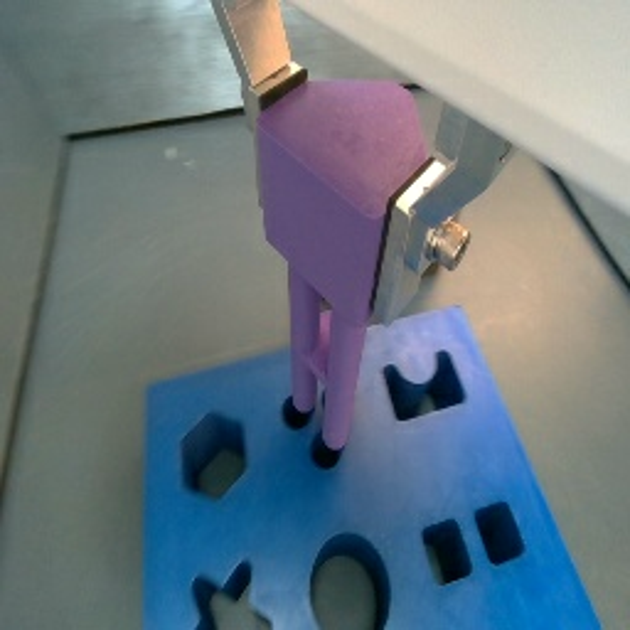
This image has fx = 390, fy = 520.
Operator: Distance to pixel (x=481, y=262) exceeds distance to pixel (x=365, y=126) by how much?
Robot: 22.8 cm
Operator: What's the depth to pixel (x=104, y=146)?
Robot: 44.8 cm
Operator: Pick the nearer of pixel (x=235, y=596) and pixel (x=84, y=222).
Robot: Pixel (x=235, y=596)
